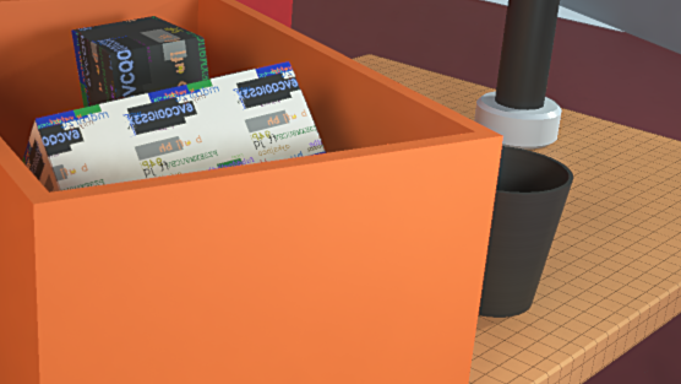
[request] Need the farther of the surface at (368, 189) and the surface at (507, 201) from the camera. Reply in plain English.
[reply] In terms of distance to the camera, between the surface at (368, 189) and the surface at (507, 201) the larger belongs to the surface at (507, 201).
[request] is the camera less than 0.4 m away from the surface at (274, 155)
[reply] No.
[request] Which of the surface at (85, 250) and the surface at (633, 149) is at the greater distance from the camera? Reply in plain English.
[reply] Between the surface at (85, 250) and the surface at (633, 149), the one lying at greater depth is the surface at (633, 149).
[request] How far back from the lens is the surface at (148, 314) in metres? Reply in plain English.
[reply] The camera is separated from the surface at (148, 314) by 0.551 m.
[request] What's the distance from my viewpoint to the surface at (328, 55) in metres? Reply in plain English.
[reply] The camera sees the surface at (328, 55) at a depth of 0.754 m.
